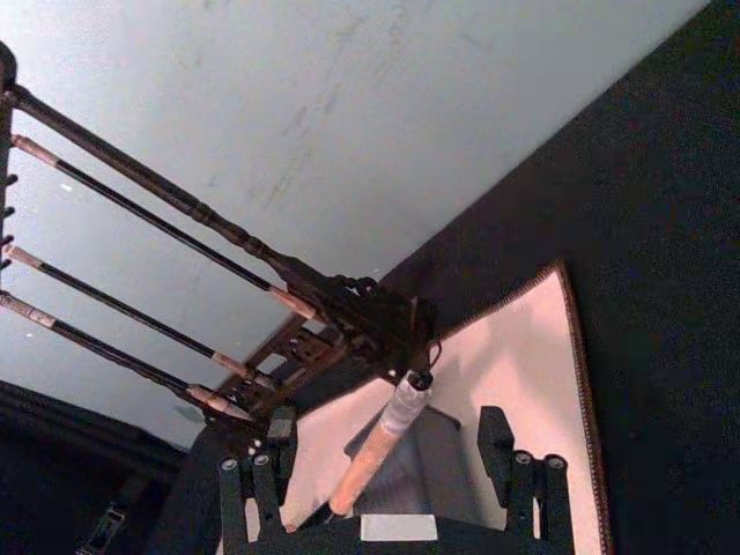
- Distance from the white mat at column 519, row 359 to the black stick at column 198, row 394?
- 0.333 meters.
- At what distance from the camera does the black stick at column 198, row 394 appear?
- 0.464 meters.
